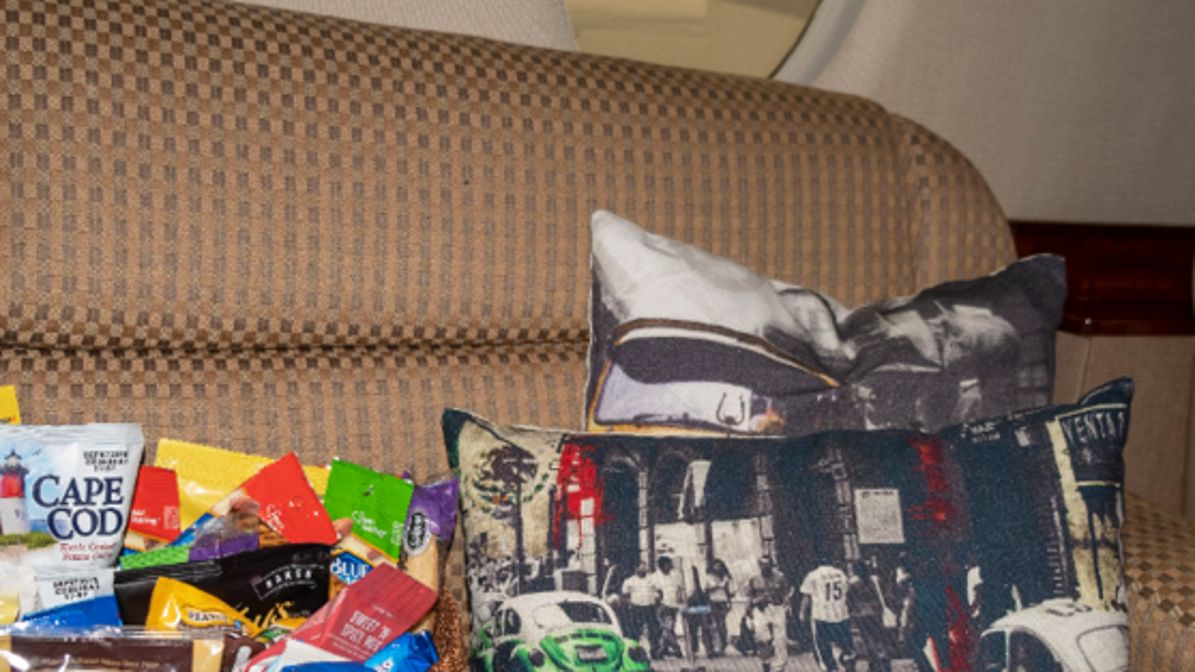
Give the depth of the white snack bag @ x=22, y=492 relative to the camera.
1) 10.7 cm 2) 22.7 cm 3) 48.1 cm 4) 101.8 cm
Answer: 4)
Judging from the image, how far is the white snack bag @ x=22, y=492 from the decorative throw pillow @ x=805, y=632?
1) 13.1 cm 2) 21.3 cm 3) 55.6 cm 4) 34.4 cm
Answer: 3)
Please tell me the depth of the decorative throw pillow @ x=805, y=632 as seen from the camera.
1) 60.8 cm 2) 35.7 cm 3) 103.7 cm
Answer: 3)
